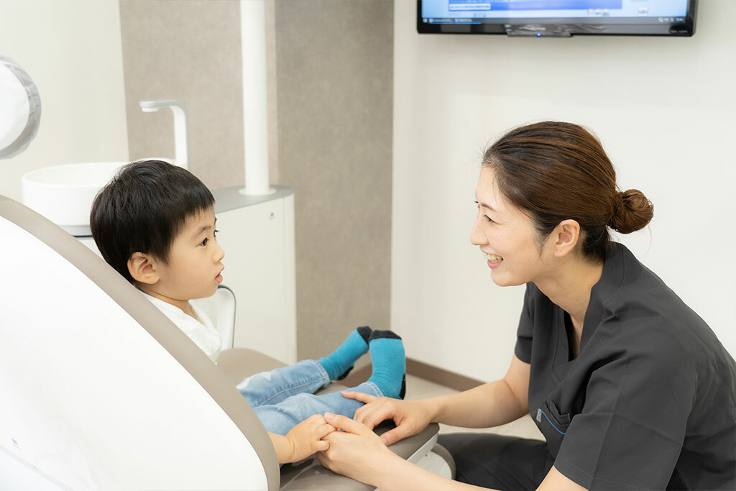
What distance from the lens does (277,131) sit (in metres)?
2.15

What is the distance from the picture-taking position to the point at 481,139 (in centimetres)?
238

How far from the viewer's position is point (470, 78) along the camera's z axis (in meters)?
2.36

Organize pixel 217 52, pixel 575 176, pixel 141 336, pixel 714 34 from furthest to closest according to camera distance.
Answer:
1. pixel 217 52
2. pixel 714 34
3. pixel 575 176
4. pixel 141 336

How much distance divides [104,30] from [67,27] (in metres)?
0.16

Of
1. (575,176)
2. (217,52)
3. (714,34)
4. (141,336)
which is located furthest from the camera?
(217,52)

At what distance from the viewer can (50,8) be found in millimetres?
2090

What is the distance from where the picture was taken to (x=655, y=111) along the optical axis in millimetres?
2039

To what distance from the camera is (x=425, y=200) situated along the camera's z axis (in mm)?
2580

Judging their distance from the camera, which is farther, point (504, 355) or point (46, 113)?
point (504, 355)

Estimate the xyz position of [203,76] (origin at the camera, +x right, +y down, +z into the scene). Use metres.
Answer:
(-0.55, -0.56, 2.29)

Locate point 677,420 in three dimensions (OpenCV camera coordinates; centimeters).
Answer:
(47, 27, 106)

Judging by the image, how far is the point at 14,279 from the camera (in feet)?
2.70

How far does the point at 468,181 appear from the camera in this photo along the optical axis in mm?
2447

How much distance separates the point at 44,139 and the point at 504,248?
1.57 metres

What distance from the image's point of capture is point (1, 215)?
842 mm

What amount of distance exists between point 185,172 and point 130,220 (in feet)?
0.45

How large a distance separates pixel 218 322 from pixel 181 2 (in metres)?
1.11

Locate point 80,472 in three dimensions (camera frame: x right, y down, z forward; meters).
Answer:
(-0.40, 0.32, 0.96)

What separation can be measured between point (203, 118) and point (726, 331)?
1.78 meters

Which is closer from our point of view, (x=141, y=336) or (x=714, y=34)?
(x=141, y=336)

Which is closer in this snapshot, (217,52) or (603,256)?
(603,256)

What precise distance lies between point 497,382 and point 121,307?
0.97 metres
